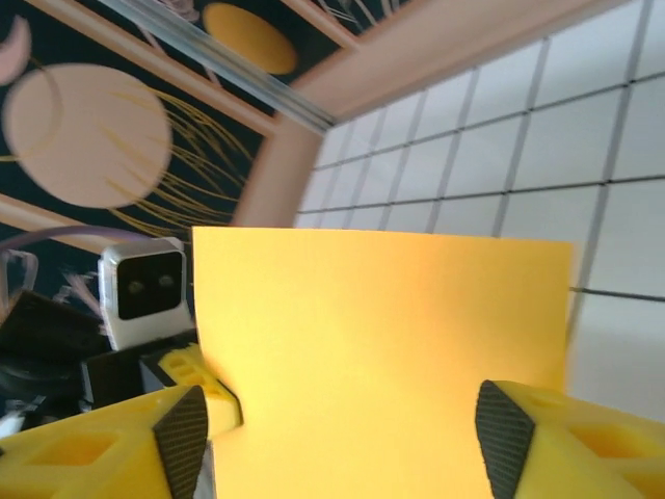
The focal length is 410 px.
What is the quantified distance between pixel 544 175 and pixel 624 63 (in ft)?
0.39

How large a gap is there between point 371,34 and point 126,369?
590 mm

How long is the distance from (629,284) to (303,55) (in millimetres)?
636

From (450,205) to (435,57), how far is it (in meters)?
0.26

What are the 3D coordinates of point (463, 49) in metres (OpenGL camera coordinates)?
(0.187, 0.289, -0.576)

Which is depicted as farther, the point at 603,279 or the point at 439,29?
the point at 439,29

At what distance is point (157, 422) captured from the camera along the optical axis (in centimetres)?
7.3

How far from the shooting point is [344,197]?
2.405 ft

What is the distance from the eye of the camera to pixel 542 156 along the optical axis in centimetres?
42.0

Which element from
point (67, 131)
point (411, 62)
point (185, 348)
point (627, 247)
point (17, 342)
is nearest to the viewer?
point (185, 348)

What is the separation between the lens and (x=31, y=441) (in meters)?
0.07

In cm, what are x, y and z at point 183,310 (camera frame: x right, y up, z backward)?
(-9.7, -3.7, -26.7)

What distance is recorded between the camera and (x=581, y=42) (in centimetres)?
43.1

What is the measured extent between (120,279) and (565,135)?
0.42m

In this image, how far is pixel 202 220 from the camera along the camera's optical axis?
2.713ft

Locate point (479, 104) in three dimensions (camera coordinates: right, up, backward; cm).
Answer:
(19.1, 19.3, -52.8)

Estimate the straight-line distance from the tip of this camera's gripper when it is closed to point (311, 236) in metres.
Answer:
0.07

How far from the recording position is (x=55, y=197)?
70.4 centimetres

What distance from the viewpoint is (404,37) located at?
60.9 cm

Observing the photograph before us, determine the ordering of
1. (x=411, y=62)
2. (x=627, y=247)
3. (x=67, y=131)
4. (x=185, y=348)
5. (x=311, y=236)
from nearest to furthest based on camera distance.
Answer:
(x=311, y=236) → (x=185, y=348) → (x=627, y=247) → (x=411, y=62) → (x=67, y=131)

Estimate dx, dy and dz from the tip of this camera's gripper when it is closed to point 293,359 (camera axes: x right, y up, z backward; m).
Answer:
(-0.018, -0.009, -0.075)

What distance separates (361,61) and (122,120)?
44.9cm

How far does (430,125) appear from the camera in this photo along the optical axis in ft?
1.96

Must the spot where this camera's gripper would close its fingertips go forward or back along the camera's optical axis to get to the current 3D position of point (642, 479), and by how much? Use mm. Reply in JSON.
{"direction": "back", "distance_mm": 37}

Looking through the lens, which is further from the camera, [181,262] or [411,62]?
[411,62]

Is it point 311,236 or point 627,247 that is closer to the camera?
point 311,236

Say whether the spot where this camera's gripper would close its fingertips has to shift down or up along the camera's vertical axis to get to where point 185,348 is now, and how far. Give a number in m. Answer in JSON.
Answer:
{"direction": "down", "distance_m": 0.023}
